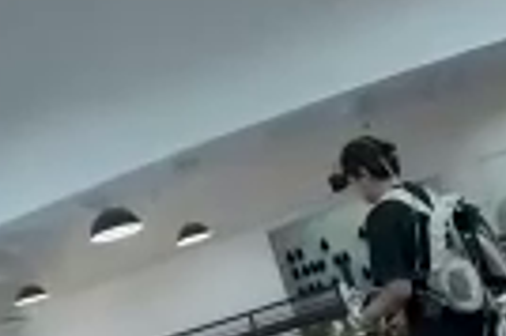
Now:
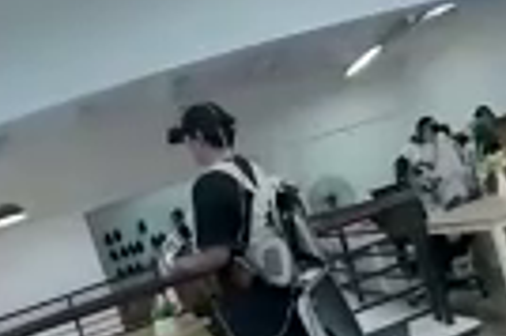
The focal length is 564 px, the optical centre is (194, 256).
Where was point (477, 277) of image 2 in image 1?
out of view
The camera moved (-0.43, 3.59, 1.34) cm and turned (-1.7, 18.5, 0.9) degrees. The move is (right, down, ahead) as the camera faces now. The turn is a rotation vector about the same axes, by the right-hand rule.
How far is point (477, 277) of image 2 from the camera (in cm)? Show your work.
Same point in image 1: out of view, so can't triangulate
Estimated depth ≈ 486.6 cm
